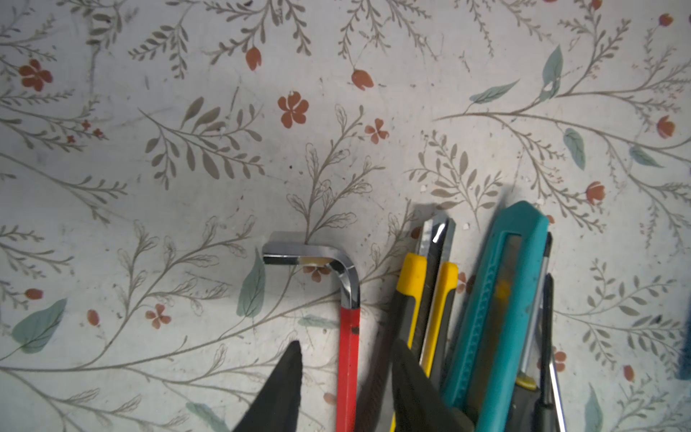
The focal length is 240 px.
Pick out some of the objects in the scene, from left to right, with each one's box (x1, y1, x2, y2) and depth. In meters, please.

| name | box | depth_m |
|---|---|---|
| yellow black utility knife | [355, 214, 458, 432] | 0.123 |
| blue plastic object | [442, 201, 548, 432] | 0.123 |
| black screwdriver | [533, 274, 556, 432] | 0.129 |

